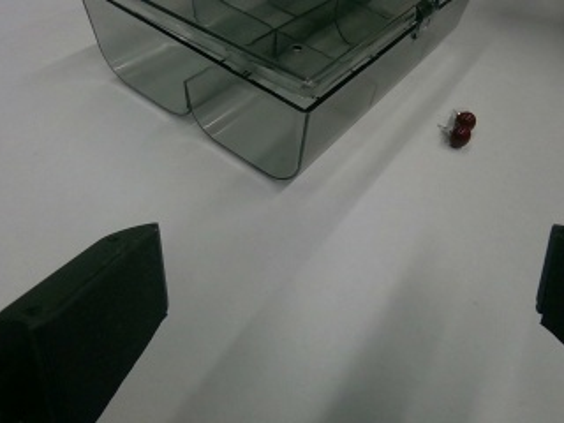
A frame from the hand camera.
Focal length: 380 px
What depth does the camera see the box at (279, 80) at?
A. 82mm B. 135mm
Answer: B.
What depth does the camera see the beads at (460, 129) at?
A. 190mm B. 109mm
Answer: A.
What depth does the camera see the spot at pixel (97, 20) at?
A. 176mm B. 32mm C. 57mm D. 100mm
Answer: A.
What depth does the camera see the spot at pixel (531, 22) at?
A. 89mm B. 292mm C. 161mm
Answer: B.
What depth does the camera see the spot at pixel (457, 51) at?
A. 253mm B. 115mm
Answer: A.
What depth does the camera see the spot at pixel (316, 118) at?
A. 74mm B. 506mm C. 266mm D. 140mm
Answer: D.
